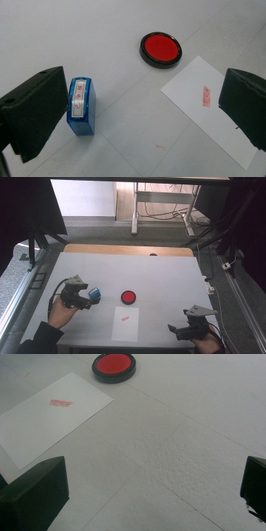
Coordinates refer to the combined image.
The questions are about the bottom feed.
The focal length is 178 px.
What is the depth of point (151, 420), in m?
0.224
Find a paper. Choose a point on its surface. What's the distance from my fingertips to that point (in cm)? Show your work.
Where the fingertips would meet: pixel (151, 465), depth ≈ 11.2 cm
Paper: pixel (42, 423), depth ≈ 23.5 cm
Ahead = object depth - fingertip depth = 23.5 - 11.2 = 12.3 cm
Right of the fingertips ≈ -13.5 cm
Down from the fingertips ≈ -4.6 cm
Straight-line distance = √(ahead² + right² + down²) = √(12.3² + (-13.5)² + (-4.6)²) = 18.8 cm
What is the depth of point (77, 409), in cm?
24.5
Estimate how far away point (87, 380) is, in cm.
27.5
